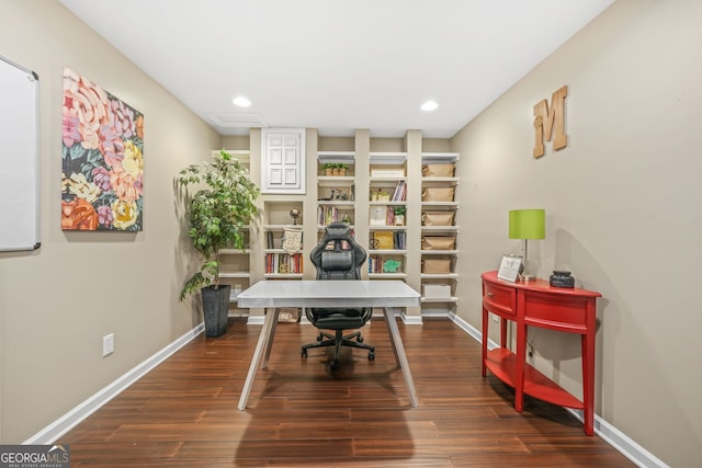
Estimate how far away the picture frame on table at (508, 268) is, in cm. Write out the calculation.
Opposite edges: (514, 255), (507, 281)
Actual size ≈ 20.2 cm
Size in pixels = √((514 - 507)² + (281 - 255)²) = 27 px
Focal length ≈ 270 px
Distance = focal length · actual size / size in pixels = 270 · 20.2 / 27 = 202.0 cm
